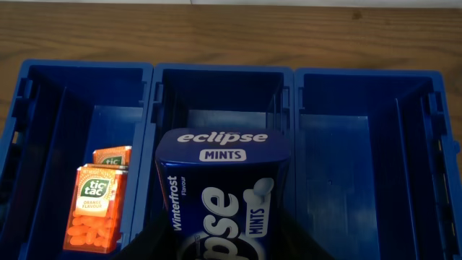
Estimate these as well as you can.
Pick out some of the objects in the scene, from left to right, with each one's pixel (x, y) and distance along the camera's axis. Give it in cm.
1. blue plastic bin: [60, 113]; 19.3 cm
2. orange tic tac box: [94, 217]; 17.7 cm
3. orange tic tac box: [118, 155]; 20.9 cm
4. blue plastic bin: [182, 95]; 20.6 cm
5. blue plastic bin: [377, 177]; 21.1 cm

